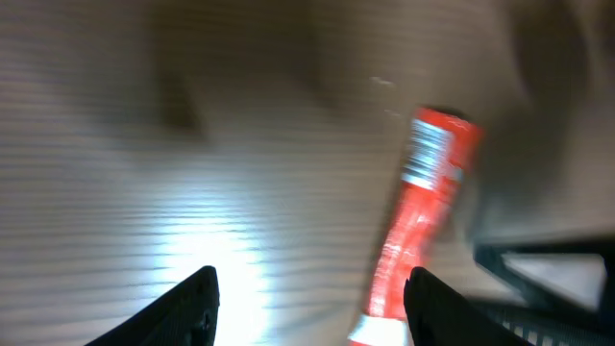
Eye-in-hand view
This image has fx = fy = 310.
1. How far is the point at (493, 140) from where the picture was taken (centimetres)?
18.7 cm.
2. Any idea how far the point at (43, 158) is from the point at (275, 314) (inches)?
5.1 in.
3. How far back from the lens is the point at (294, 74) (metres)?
0.140 m.
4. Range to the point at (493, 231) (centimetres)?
20.9 cm.
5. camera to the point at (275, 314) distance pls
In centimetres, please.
17.2 cm.
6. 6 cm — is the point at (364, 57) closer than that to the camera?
No.
